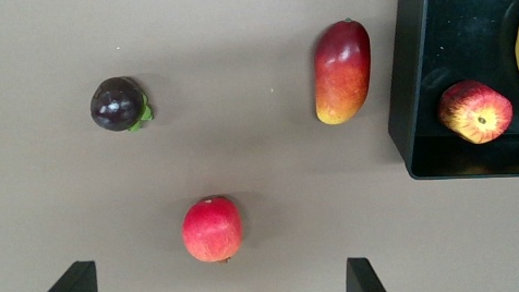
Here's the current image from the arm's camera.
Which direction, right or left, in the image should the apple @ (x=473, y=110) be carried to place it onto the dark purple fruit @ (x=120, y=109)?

left

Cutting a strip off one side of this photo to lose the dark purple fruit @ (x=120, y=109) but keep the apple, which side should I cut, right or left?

left

